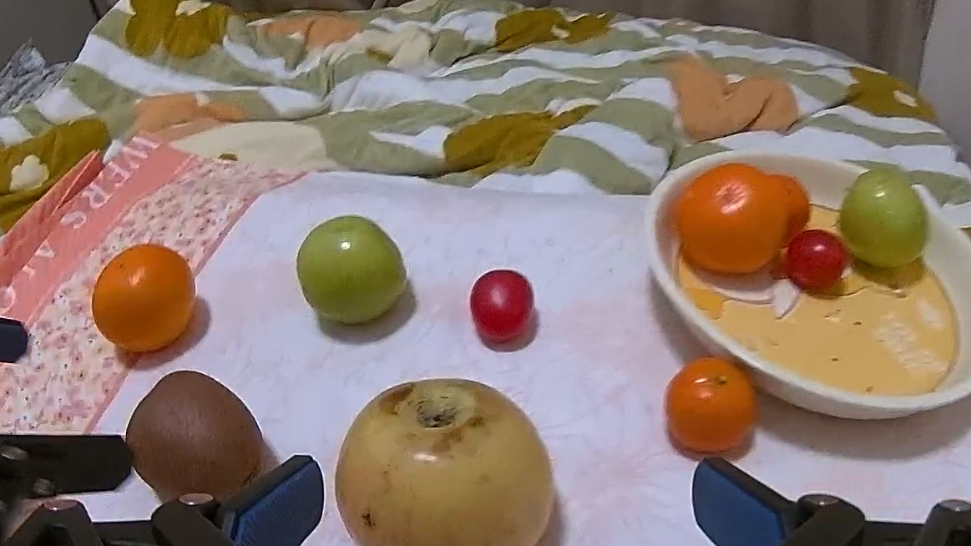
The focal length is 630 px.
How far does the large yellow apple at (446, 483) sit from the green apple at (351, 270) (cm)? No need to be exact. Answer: approx. 13 centimetres
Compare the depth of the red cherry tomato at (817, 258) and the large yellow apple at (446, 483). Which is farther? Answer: the red cherry tomato
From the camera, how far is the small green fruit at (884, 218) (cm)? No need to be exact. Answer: approx. 28 centimetres
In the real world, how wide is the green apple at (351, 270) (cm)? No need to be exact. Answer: approx. 5 centimetres
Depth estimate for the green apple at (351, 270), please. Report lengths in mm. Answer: approx. 278 millimetres
